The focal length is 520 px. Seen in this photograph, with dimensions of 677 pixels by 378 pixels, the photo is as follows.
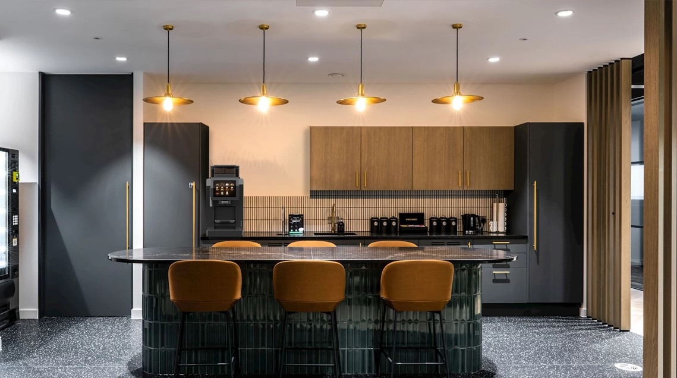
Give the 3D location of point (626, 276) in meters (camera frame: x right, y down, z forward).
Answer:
(2.93, 0.89, 5.30)

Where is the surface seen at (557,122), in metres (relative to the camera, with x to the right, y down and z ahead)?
(2.70, -0.82, 6.41)

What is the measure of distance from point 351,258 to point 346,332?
0.62 metres

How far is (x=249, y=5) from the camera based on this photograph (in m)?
3.90

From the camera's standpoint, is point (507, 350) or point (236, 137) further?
point (236, 137)

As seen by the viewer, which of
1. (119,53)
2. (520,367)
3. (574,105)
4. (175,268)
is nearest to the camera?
(175,268)

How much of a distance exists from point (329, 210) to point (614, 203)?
3.23 meters

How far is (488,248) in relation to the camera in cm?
593

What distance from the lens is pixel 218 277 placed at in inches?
135

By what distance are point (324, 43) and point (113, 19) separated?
1810 millimetres

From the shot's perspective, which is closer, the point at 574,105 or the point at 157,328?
the point at 157,328

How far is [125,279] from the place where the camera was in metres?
5.94

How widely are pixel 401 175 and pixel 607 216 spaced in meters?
2.27

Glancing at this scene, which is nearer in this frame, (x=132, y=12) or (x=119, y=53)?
(x=132, y=12)

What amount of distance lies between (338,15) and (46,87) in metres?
3.79

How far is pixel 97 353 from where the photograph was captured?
14.5 ft

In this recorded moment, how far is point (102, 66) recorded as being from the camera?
5.62 metres

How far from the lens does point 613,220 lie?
17.7 ft

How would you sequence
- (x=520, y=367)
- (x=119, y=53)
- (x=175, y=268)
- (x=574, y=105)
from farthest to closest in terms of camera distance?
(x=574, y=105), (x=119, y=53), (x=520, y=367), (x=175, y=268)

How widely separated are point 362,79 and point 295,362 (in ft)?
12.0

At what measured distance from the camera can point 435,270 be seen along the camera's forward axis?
11.4ft

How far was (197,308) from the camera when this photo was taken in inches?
137

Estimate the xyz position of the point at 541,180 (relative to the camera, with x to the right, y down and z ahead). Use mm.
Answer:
(2321, -92, 5945)
